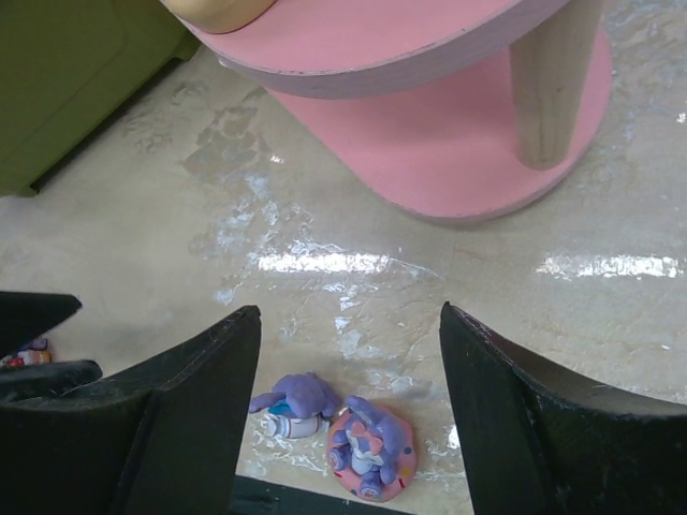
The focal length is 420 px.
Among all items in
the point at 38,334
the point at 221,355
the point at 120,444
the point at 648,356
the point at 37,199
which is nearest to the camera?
the point at 120,444

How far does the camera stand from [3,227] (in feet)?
1.632

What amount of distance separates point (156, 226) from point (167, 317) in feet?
0.294

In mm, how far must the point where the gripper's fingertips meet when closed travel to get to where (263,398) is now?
119

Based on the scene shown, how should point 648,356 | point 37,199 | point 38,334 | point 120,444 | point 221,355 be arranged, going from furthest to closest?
1. point 37,199
2. point 38,334
3. point 648,356
4. point 221,355
5. point 120,444

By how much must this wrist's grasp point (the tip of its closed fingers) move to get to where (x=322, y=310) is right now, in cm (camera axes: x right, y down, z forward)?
(-2.1, 1.8, 17.5)

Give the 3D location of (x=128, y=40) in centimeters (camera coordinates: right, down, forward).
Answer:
(-19.9, -19.9, 37.0)

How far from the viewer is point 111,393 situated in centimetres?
7.3

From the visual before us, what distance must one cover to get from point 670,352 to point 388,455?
0.172 meters

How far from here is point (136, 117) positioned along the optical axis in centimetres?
44.1

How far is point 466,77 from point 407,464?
0.838 feet

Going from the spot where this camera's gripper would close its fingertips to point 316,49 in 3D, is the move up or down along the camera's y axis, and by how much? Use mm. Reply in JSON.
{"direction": "up", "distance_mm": 81}

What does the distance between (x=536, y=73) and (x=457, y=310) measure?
10.0 cm

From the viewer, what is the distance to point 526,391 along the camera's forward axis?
0.252 ft

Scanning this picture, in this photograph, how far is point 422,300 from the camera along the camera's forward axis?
29.7 cm

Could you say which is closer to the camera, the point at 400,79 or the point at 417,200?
the point at 400,79

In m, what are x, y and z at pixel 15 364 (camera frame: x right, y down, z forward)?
(-0.329, 0.098, 0.407)

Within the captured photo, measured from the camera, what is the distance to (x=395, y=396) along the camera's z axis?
293 millimetres

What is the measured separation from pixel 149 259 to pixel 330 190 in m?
0.194

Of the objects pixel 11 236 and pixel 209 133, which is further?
pixel 11 236

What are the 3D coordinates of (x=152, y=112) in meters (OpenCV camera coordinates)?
(-0.206, -0.157, 0.432)

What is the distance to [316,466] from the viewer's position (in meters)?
0.307

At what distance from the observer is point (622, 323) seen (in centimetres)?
24.9

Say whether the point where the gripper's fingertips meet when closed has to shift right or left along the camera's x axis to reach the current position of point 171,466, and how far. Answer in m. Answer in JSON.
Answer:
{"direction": "left", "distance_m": 0.032}

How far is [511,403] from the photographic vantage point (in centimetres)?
8.3

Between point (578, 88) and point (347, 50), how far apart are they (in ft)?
0.374
